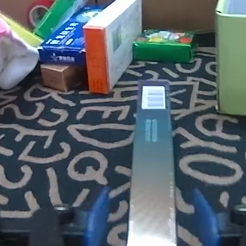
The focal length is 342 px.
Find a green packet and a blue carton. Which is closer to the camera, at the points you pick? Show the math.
Green packet: at (165, 45), depth ≈ 35.9 cm
Blue carton: at (64, 40), depth ≈ 32.6 cm
Comparison: 32.6 < 35.9
Answer: blue carton
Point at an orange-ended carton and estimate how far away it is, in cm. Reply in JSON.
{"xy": [110, 43], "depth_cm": 30.7}
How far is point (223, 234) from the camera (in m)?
0.092
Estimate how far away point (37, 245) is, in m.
0.076
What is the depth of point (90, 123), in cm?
28.4
